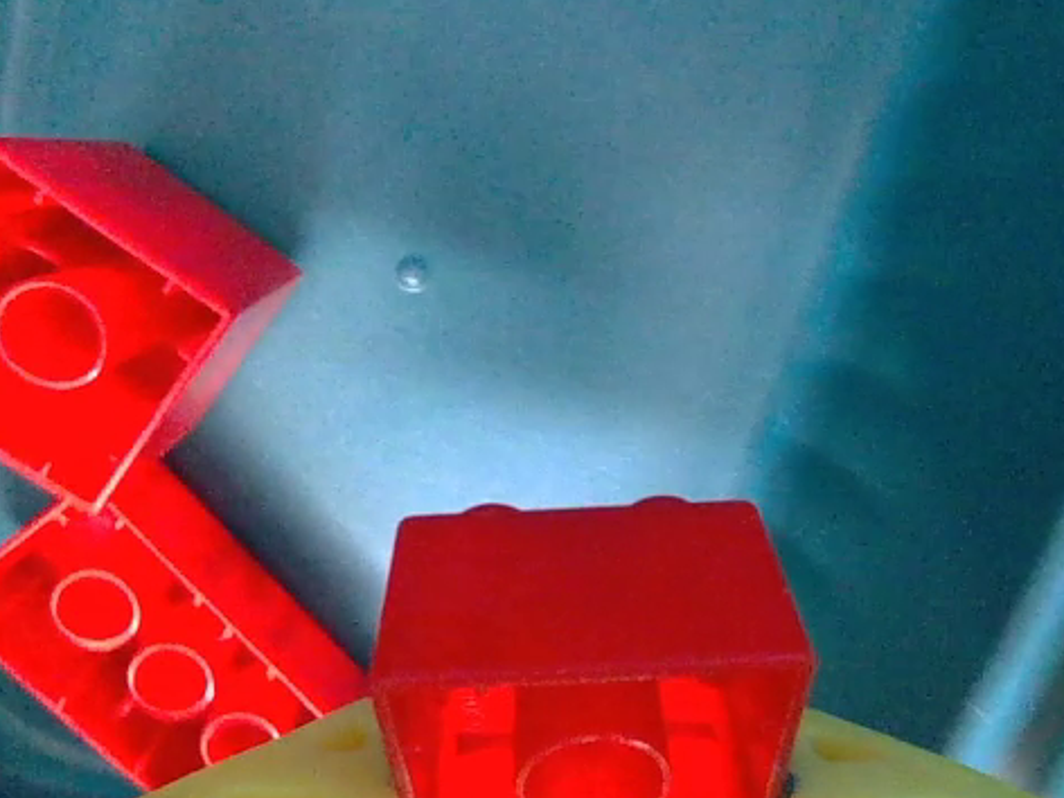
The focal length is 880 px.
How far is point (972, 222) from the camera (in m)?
0.12
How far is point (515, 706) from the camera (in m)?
0.06
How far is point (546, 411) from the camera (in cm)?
15.0
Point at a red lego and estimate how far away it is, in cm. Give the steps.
Pixel: (591, 672)
Edges: (386, 736), (792, 736)
Apparent size = 792 - 386 = 406 px
Physical size: about 3.0 cm
Distance = focal length * physical size / apparent size = 880 * 3.0 / 406 = 6.5 cm
